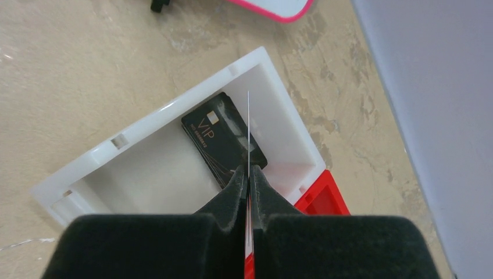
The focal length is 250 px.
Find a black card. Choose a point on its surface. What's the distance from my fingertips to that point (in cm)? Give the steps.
Where the fingertips would meet: pixel (248, 169), depth ≈ 15.0 cm
Black card: pixel (214, 126), depth ≈ 24.2 cm
Forward = object depth − fingertip depth = 24.2 − 15.0 = 9.2 cm
Right of the fingertips ≈ -3.3 cm
Down from the fingertips ≈ -3.2 cm
Straight-line distance = √(forward² + right² + down²) = √(9.2² + (-3.3)² + (-3.2)²) = 10.3 cm
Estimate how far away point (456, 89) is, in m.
0.374
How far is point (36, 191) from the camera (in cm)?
15.3
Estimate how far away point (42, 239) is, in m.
0.181
